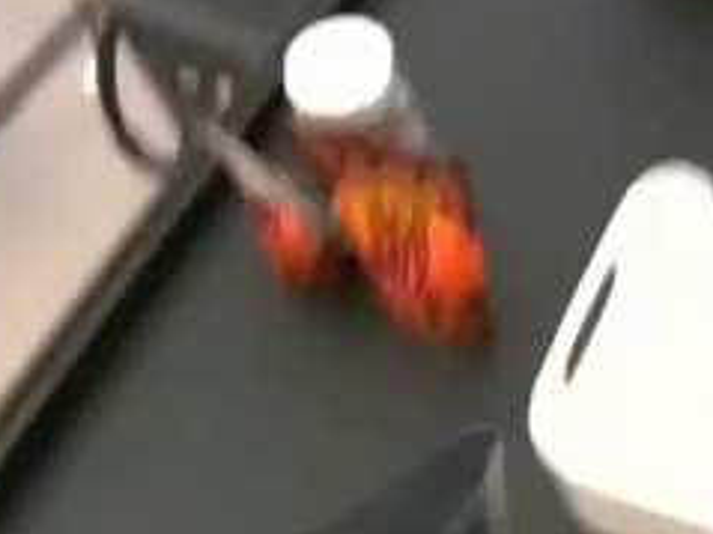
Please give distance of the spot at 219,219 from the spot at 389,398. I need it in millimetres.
148 mm

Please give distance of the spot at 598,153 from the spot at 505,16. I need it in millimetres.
121 mm

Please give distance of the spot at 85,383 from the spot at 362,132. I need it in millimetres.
201 mm

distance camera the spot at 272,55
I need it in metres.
0.577 m

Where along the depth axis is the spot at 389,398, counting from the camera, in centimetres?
45.1 cm

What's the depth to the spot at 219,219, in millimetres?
538 mm

